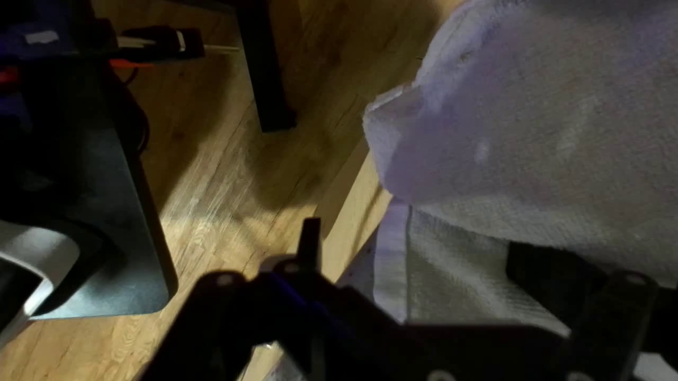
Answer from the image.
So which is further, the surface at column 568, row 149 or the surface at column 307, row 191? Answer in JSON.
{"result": "surface at column 307, row 191"}

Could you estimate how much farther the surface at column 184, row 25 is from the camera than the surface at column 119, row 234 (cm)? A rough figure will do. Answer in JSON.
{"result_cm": 71}

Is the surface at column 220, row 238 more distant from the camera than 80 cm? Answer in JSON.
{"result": true}

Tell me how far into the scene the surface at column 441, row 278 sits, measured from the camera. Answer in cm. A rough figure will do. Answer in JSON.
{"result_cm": 15}

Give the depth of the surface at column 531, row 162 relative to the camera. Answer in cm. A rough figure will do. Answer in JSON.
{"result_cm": 14}

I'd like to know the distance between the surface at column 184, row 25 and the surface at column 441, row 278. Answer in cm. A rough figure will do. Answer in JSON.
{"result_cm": 106}

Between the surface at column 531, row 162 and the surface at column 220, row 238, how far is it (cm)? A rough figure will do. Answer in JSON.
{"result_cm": 120}

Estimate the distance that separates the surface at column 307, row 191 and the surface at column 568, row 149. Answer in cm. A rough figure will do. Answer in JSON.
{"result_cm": 104}

